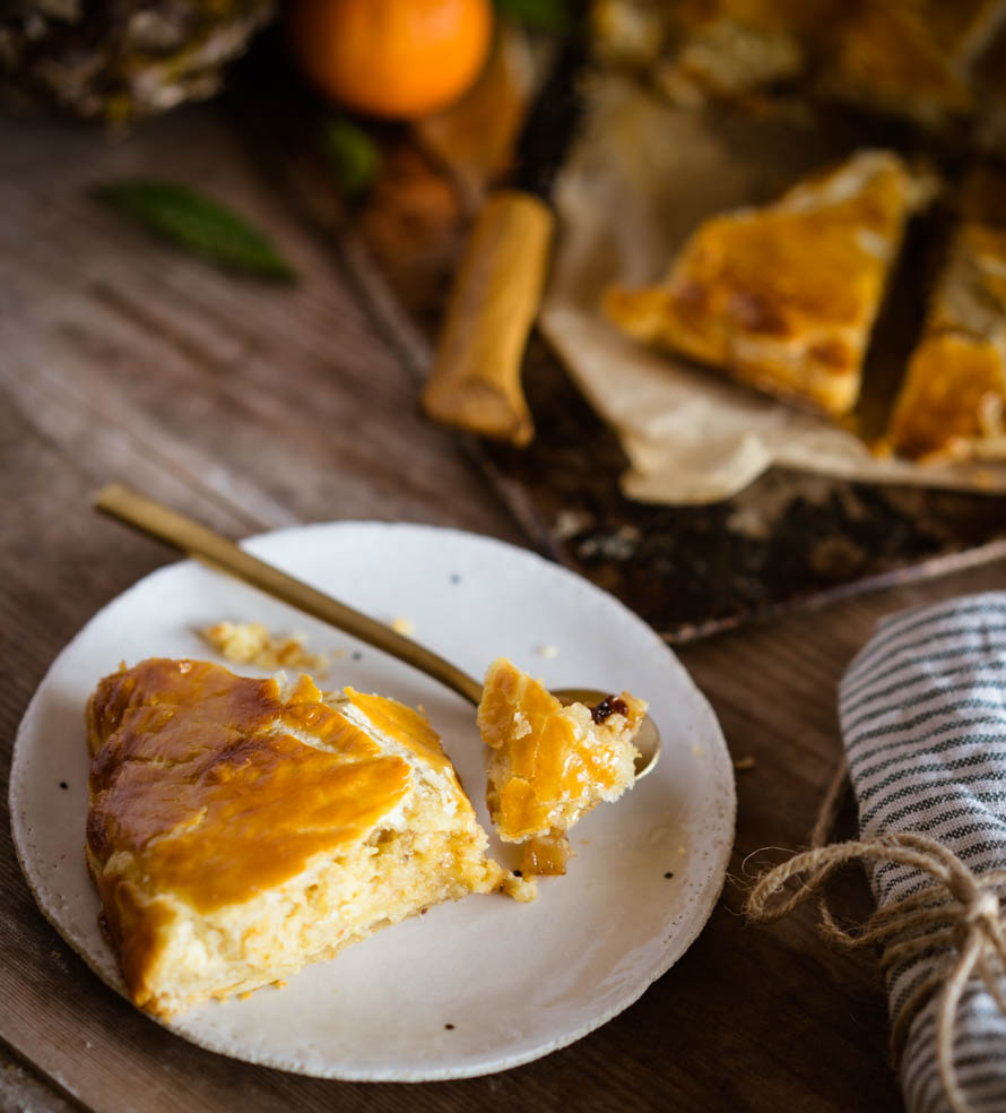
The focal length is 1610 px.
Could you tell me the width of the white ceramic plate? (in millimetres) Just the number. 172
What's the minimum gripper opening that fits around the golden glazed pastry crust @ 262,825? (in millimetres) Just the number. 87
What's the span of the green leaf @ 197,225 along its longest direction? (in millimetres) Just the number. 77
